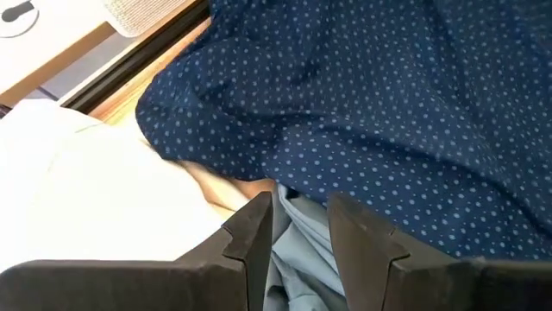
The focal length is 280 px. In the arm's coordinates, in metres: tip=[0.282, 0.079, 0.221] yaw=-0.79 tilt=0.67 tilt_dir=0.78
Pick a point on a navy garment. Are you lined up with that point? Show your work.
Navy garment: pixel (373, 99)
Going straight down, the gripper lands at: (289, 233)
Error right in the image ≈ 0.108 m
Error up in the image ≈ 0.163 m
Image right, in the arm's axes = (cos(yaw), sin(yaw)) = (cos(-0.79), sin(-0.79)) = (0.704, -0.710)
Image up, in the arm's axes = (-sin(yaw), cos(yaw)) = (0.710, 0.704)
Move = error right · image right + error up · image up = 0.108 · (0.704, -0.710) + 0.163 · (0.710, 0.704) = (0.192, 0.038) m
Goal = tip + move = (0.282, 0.079) + (0.192, 0.038) = (0.474, 0.117) m
Length of the move = √(0.192² + 0.038²) = 0.196 m
Lined up (within 0.02 m)? 0.196 ≥ 0.02, so no
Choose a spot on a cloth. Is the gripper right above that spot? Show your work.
Cloth: pixel (304, 276)
Going straight down, the gripper lands at: (289, 233)
Error right in the image ≈ 0.014 m
Error up in the image ≈ -0.040 m
Image right, in the arm's axes = (cos(yaw), sin(yaw)) = (cos(-0.79), sin(-0.79)) = (0.704, -0.710)
Image up, in the arm's axes = (-sin(yaw), cos(yaw)) = (0.710, 0.704)
Move = error right · image right + error up · image up = 0.014 · (0.704, -0.710) + (-0.040) · (0.710, 0.704) = (-0.019, -0.038) m
Goal = tip + move = (0.282, 0.079) + (-0.019, -0.038) = (0.263, 0.041) m
Length of the move = √((-0.019)² + (-0.038)²) = 0.042 m
Lined up (within 0.02 m)? 0.042 ≥ 0.02, so no
